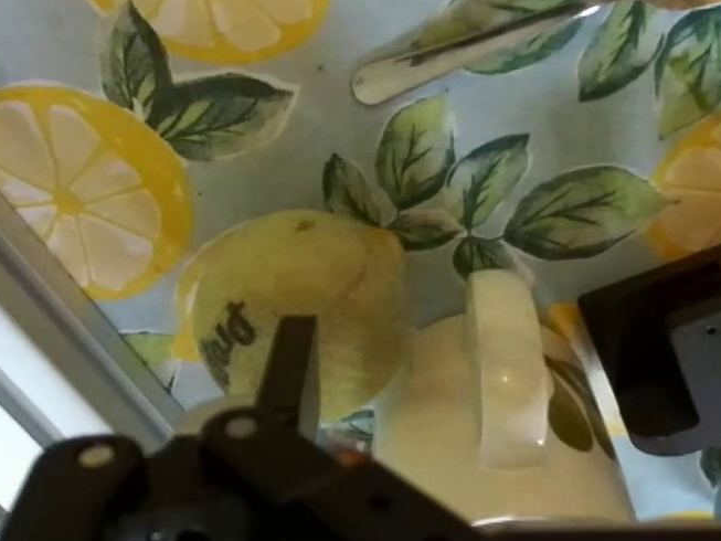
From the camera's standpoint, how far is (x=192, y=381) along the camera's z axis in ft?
1.015

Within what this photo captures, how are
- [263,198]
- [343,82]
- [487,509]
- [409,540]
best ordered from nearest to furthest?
[409,540] < [487,509] < [343,82] < [263,198]

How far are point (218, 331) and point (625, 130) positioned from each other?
0.138 m

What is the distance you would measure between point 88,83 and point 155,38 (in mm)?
27

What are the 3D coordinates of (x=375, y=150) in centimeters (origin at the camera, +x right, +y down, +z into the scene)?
(0.5, -3.8, 25.6)

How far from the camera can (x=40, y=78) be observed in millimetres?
251

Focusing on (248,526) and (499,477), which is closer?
(248,526)

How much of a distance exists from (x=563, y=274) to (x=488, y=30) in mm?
89

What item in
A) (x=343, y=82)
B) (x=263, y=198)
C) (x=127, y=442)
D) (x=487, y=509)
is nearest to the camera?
(x=127, y=442)

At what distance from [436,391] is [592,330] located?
0.063m

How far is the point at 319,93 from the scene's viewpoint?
24.7cm

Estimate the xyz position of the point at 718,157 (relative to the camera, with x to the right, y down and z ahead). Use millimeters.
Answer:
(113, -36, 252)

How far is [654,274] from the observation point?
26.9 centimetres

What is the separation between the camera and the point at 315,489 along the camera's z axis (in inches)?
3.72

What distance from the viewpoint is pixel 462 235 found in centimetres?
27.0

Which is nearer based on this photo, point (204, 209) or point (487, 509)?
point (487, 509)

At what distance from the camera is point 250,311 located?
0.222 meters

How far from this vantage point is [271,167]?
0.261m

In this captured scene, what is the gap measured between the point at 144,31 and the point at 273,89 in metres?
0.041

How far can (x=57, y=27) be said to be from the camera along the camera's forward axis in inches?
9.53

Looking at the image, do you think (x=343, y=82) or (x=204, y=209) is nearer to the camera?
(x=343, y=82)

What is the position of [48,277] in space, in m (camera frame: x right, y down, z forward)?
(-0.105, 0.002, 0.276)

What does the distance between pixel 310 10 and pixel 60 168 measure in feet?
0.323
